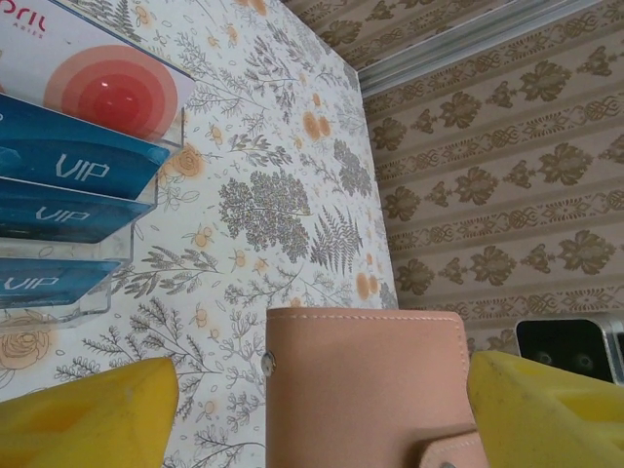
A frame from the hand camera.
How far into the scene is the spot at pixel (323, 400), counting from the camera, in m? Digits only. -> 0.109
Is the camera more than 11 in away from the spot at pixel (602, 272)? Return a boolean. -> True
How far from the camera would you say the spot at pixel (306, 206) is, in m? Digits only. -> 0.465
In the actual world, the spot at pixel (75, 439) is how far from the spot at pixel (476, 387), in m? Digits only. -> 0.082
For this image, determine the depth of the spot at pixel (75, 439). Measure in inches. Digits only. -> 2.3
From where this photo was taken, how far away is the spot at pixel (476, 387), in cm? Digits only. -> 9.0
